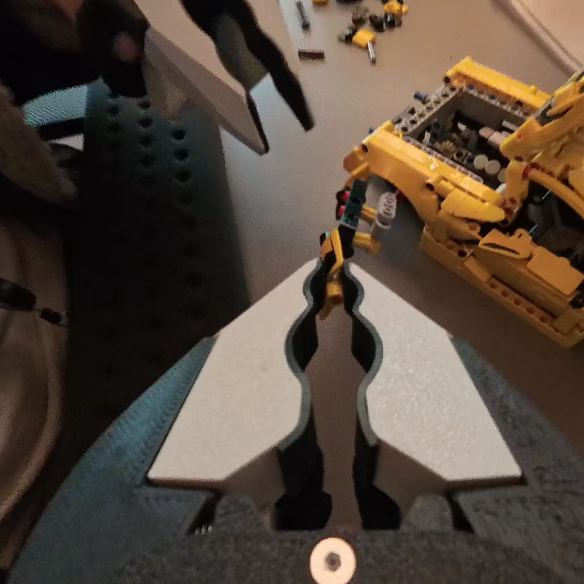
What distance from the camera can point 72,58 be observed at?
274 millimetres

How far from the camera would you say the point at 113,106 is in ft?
1.056

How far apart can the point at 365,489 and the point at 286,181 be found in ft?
0.687

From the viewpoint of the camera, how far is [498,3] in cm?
34.6

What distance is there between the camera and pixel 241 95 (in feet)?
0.587

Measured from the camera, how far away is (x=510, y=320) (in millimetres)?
199

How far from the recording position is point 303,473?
0.243 ft

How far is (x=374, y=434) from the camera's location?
68 mm

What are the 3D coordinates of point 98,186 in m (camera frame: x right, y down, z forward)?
(-0.127, -0.070, 0.278)

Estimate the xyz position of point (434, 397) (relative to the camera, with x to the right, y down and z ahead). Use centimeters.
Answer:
(3.1, 2.2, 7.5)

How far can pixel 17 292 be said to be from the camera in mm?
221

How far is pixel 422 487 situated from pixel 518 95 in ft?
0.814

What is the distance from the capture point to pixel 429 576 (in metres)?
0.045

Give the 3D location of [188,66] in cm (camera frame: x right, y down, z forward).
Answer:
(-4.2, -9.7, 17.5)
